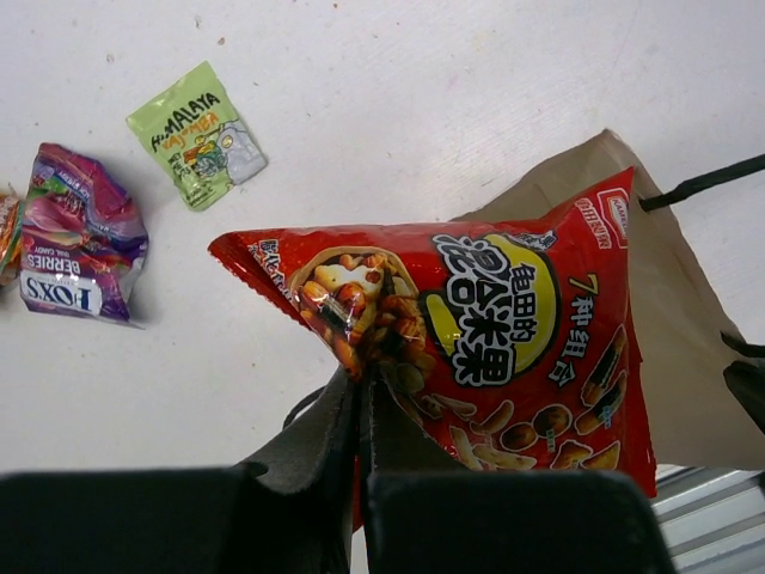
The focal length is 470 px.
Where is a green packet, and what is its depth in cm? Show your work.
Location: (189, 128)
Endpoints: (166, 91), (233, 185)
Size in the image = √((233 − 166)² + (185 − 91)²) = 115 px
Physical size ≈ 10.2 cm
Distance = focal length × physical size ÷ size in the image = 470 × 10.2 ÷ 115 = 41.7 cm
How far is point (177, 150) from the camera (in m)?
0.401
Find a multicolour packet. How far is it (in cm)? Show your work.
Location: (84, 232)
Endpoints: (72, 314), (96, 162)
Size in the image = √((96 − 72)² + (314 − 162)²) = 154 px
Physical size ≈ 13.7 cm
Distance = focal length × physical size ÷ size in the image = 470 × 13.7 ÷ 154 = 41.8 cm
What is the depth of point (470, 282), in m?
0.123
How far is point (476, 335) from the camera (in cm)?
12.6
